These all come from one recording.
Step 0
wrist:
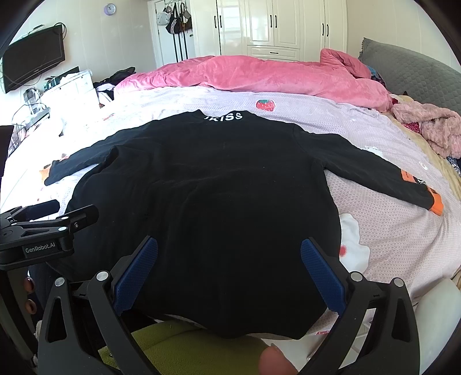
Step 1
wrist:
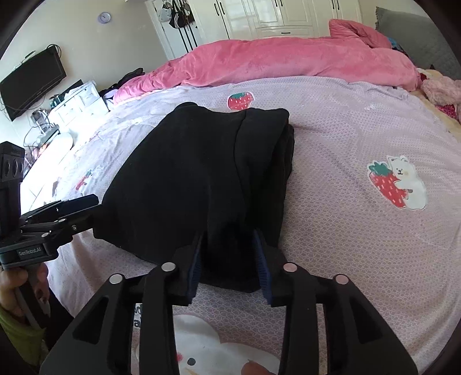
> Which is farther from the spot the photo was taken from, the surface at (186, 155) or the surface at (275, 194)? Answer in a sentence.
Of the two, the surface at (186, 155) and the surface at (275, 194), the farther is the surface at (186, 155).
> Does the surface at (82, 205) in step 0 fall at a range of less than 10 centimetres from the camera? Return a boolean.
false
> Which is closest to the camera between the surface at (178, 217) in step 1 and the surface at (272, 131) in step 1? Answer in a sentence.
Looking at the surface at (178, 217) in step 1 and the surface at (272, 131) in step 1, the camera sits closer to the surface at (178, 217) in step 1.
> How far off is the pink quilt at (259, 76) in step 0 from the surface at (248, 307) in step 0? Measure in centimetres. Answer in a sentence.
Measured in 3D, the distance from the surface at (248, 307) in step 0 to the pink quilt at (259, 76) in step 0 is 64 centimetres.
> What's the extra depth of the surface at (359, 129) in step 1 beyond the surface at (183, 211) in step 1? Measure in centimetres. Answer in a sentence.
Measured from the camera, the surface at (359, 129) in step 1 sits behind the surface at (183, 211) in step 1 by 7 centimetres.
